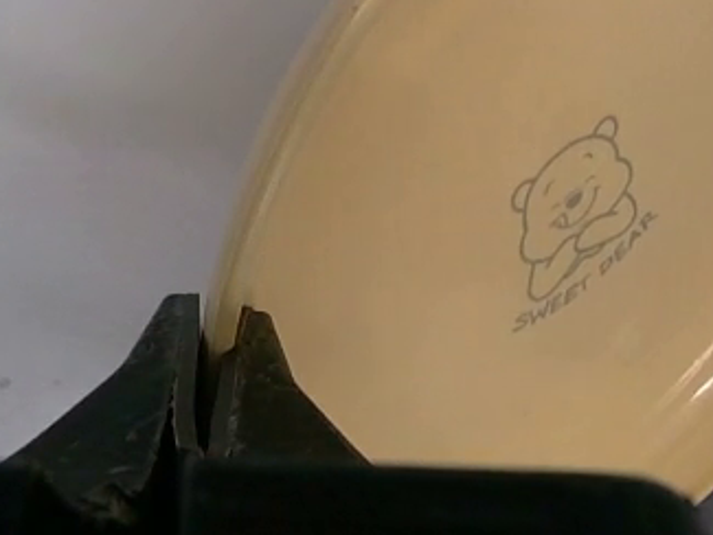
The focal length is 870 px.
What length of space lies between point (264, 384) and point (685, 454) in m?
0.17

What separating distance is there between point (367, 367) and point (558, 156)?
0.06 meters

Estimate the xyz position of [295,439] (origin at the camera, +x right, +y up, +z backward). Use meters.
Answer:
(-0.006, -0.017, -0.087)

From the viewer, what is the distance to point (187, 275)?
32.4cm

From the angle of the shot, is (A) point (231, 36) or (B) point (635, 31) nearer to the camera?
(B) point (635, 31)

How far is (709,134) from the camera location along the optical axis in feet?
0.68

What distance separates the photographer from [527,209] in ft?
0.60

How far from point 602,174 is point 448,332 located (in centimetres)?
4.8

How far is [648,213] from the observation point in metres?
0.21

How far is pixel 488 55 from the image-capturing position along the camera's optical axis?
15.5cm

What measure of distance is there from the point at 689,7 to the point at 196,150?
0.606ft

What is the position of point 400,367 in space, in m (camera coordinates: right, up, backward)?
(0.009, -0.020, -0.181)

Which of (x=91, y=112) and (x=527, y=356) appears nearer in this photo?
(x=527, y=356)

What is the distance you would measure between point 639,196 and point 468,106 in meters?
0.06

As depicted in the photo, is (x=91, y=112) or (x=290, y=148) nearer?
(x=290, y=148)

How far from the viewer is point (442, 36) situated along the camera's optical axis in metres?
0.14

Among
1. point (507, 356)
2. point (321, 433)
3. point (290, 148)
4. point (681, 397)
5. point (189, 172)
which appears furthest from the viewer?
point (189, 172)

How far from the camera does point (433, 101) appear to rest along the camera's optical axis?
15.2cm

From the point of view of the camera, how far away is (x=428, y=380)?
188mm

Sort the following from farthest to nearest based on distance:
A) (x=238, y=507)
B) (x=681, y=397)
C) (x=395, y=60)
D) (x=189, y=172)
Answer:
(x=189, y=172)
(x=681, y=397)
(x=395, y=60)
(x=238, y=507)

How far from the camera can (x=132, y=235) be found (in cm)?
30.9

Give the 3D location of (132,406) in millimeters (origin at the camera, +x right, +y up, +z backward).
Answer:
(-25, -15, -94)

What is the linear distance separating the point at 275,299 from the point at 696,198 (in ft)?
0.39
